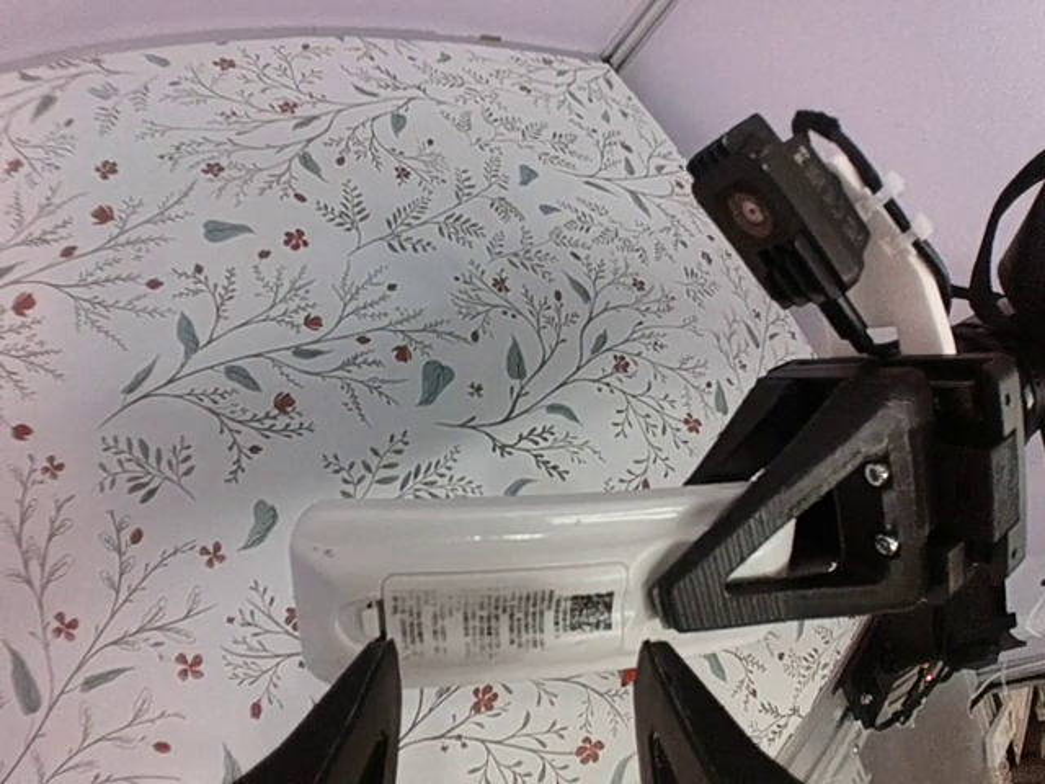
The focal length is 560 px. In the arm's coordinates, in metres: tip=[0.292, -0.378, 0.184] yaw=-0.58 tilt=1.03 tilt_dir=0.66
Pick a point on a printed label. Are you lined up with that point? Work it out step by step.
Printed label: pixel (469, 616)
Going straight down, the gripper lands at: (454, 670)
Offset right in the picture ≈ 0.000 m
Offset up in the picture ≈ 0.013 m
Picture right, in the arm's axes = (cos(yaw), sin(yaw)) = (cos(-0.58), sin(-0.58)) = (0.836, -0.548)
Picture up, in the arm's axes = (-sin(yaw), cos(yaw)) = (0.548, 0.836)
Move = offset right × picture right + offset up × picture up = 0.000 × (0.836, -0.548) + 0.013 × (0.548, 0.836) = (0.007, 0.011) m
Target = tip + move = (0.292, -0.378) + (0.007, 0.011) = (0.299, -0.367) m
Distance to move = √(0.007² + 0.011²) = 0.013 m
Lined up (within 0.02 m)? 0.013 < 0.02, so yes
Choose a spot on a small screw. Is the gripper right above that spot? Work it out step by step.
Small screw: pixel (876, 474)
Going straight down, the gripper lands at: (454, 670)
Offset right in the picture ≈ 0.087 m
Offset up in the picture ≈ 0.041 m
Picture right, in the arm's axes = (cos(yaw), sin(yaw)) = (cos(-0.58), sin(-0.58)) = (0.836, -0.548)
Picture up, in the arm's axes = (-sin(yaw), cos(yaw)) = (0.548, 0.836)
Move = offset right × picture right + offset up × picture up = 0.087 × (0.836, -0.548) + 0.041 × (0.548, 0.836) = (0.095, -0.013) m
Target = tip + move = (0.292, -0.378) + (0.095, -0.013) = (0.387, -0.391) m
Distance to move = √(0.095² + (-0.013)²) = 0.096 m
Lined up (within 0.02 m)? 0.096 ≥ 0.02, so no
